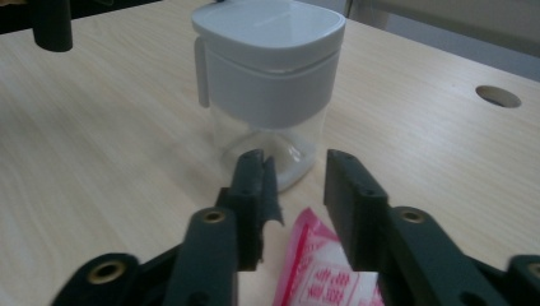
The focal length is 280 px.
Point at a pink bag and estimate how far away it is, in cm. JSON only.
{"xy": [320, 282], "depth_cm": 13.4}
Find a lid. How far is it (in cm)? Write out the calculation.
Location: (273, 35)
Edges: (200, 35), (341, 35)
Size in the image = 341 − 200 = 141 px
Physical size ≈ 8.1 cm
Depth = focal length × physical size / size in the image = 280 × 8.1 / 141 = 16.1 cm
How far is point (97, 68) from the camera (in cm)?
33.9
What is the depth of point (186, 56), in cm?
36.8
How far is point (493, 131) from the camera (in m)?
0.285
